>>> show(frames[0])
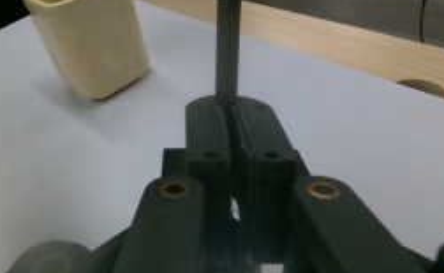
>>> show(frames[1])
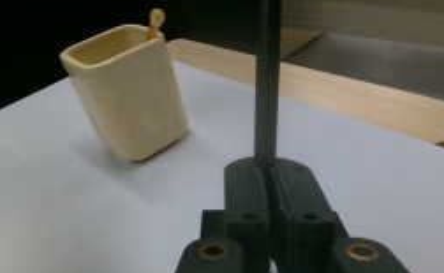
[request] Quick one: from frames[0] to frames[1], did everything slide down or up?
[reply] down
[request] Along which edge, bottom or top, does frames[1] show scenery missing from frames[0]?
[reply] top
